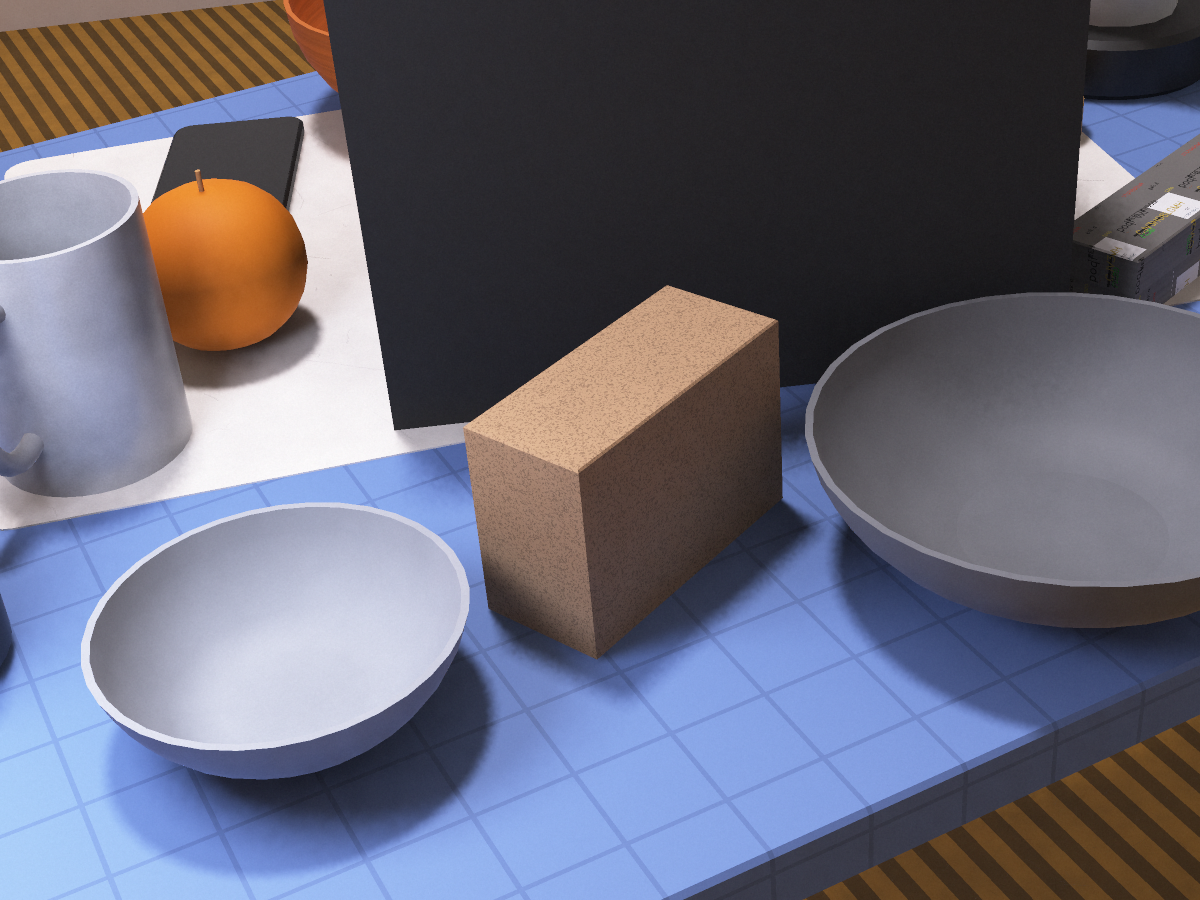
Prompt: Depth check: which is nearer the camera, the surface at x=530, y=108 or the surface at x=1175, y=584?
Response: The surface at x=1175, y=584.

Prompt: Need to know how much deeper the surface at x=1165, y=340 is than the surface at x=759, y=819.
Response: 14.6 cm.

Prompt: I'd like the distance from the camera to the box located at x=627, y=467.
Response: 65.5 cm.

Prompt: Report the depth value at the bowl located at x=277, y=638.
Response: 69.7 cm.

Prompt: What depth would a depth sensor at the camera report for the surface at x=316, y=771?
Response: 62.3 cm.

